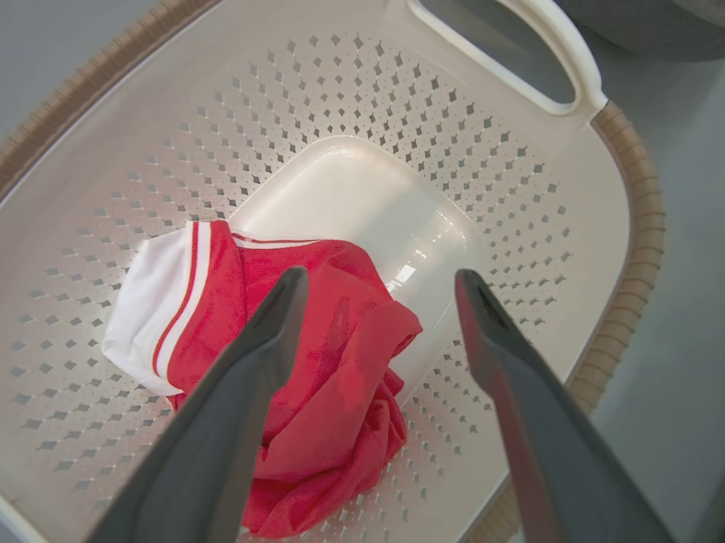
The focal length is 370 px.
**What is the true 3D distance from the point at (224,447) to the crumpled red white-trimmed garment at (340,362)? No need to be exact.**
13 cm

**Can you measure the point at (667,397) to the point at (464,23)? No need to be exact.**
37 cm

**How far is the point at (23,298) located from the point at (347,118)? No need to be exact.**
23 cm

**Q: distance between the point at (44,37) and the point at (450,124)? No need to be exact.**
40 cm

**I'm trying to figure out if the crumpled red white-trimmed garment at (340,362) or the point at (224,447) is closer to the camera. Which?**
the point at (224,447)

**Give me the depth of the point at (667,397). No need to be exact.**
23 cm

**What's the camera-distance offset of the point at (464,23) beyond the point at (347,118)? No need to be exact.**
8 cm

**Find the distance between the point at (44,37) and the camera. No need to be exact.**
35 cm

